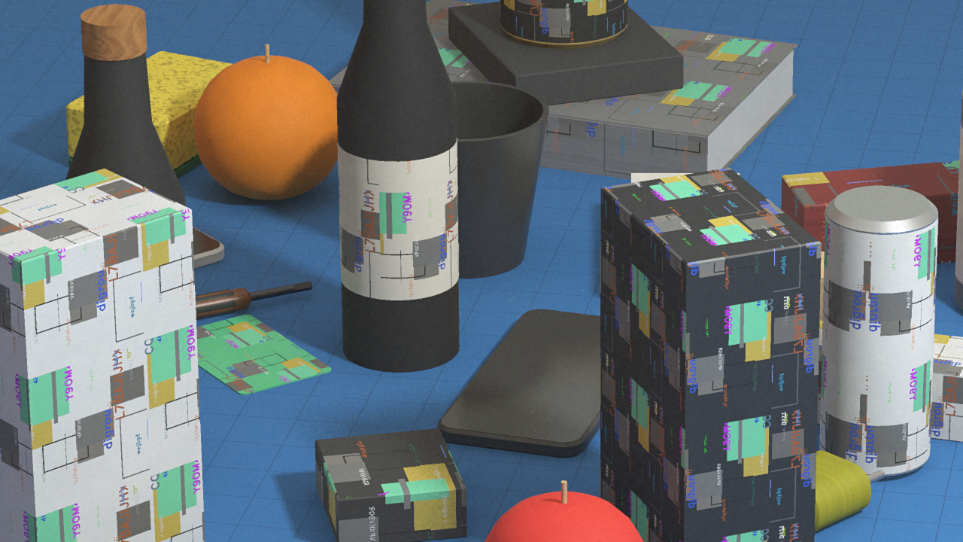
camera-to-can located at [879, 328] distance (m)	2.0
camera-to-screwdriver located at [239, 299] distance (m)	2.2
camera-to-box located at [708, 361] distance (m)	1.9
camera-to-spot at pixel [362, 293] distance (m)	2.1
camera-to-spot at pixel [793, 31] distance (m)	2.6
